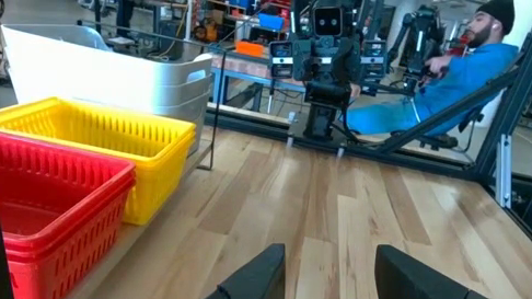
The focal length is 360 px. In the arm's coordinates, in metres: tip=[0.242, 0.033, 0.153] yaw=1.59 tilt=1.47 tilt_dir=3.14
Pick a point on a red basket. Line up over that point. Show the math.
Red basket: pixel (62, 186)
Going straight down, the gripper lands: below the image
Offset right in the image ~ -0.189 m
Offset up in the image ~ 0.164 m
Image right, in the arm's axes = (cos(yaw), sin(yaw)) = (cos(1.59), sin(1.59)) = (-0.019, 1.000)
Image up, in the arm's axes = (-sin(yaw), cos(yaw)) = (-1.000, -0.019)
Move = offset right * image right + offset up * image up = -0.189 * (-0.019, 1.000) + 0.164 * (-1.000, -0.019) = (-0.160, -0.192) m
Target = tip + move = (0.242, 0.033) + (-0.160, -0.192) = (0.082, -0.159) m
Distance to move = sqrt((-0.160)**2 + (-0.192)**2) = 0.250 m
Lined up before moving (within 0.02 m)? 0.250 >= 0.02, so no
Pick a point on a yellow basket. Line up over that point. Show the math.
Yellow basket: pixel (145, 138)
Going straight down, the gripper lands: below the image
Offset right in the image ~ -0.170 m
Offset up in the image ~ 0.277 m
Image right, in the arm's axes = (cos(yaw), sin(yaw)) = (cos(1.59), sin(1.59)) = (-0.019, 1.000)
Image up, in the arm's axes = (-sin(yaw), cos(yaw)) = (-1.000, -0.019)
Move = offset right * image right + offset up * image up = -0.170 * (-0.019, 1.000) + 0.277 * (-1.000, -0.019) = (-0.274, -0.175) m
Target = tip + move = (0.242, 0.033) + (-0.274, -0.175) = (-0.032, -0.142) m
Distance to move = sqrt((-0.274)**2 + (-0.175)**2) = 0.325 m
Lined up before moving (within 0.02 m)? 0.325 >= 0.02, so no
